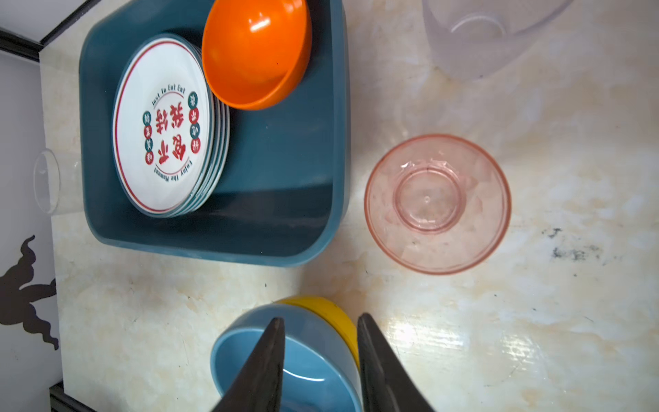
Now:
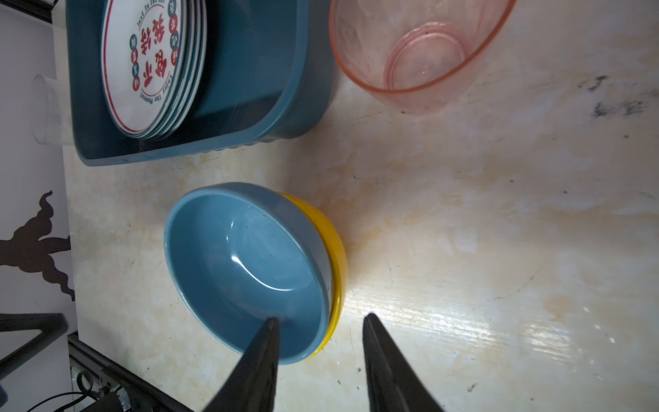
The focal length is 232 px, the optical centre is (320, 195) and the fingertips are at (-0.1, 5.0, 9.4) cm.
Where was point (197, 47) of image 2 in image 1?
[222, 146]
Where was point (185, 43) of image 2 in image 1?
[212, 143]
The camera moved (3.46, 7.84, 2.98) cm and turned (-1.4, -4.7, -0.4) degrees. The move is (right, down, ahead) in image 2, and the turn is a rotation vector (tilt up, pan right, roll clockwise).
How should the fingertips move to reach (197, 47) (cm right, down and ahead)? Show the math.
In image 1: (222, 146)
Lens distortion: small
With the camera's turn undone = (222, 146) rotated by (1.4, 4.7, 0.4) degrees = (244, 141)
Shift in y = 141 - 47 = 94 px
Pixels from centre = 141 - 195 = -54 px
Depth = (focal length * move down - pixels from centre * move ahead) / shift = (232 * 7.84 - (-54) * 2.98) / 94 = (1818.88 - (-160.92)) / 94 = 1979.8 / 94 = 21.1 cm
Right of the camera ~ -11.2 cm
Down from the camera ~ -12.7 cm
Offset = (right, down, depth) - fingertips = (-11.2, -12.7, 21.1) - (-0.1, 5.0, 9.4) = (-11.1, -17.7, 11.7) cm
Between the fingers? no
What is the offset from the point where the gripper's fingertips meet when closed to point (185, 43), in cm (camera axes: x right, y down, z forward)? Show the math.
In image 1: (212, 143)
Lens distortion: small
With the camera's turn undone = (212, 143) rotated by (1.4, 4.7, 0.4) degrees = (234, 138)
Shift in y = 138 - 43 = 95 px
Pixels from centre = 138 - 195 = -57 px
Depth = (focal length * move down - pixels from centre * move ahead) / shift = (232 * 7.84 - (-57) * 2.98) / 95 = (1818.88 - (-169.86)) / 95 = 1988.74 / 95 = 20.9 cm
Right of the camera ~ -12.2 cm
Down from the camera ~ -12.9 cm
Offset = (right, down, depth) - fingertips = (-12.2, -12.9, 20.9) - (-0.1, 5.0, 9.4) = (-12.1, -17.9, 11.5) cm
Between the fingers? no
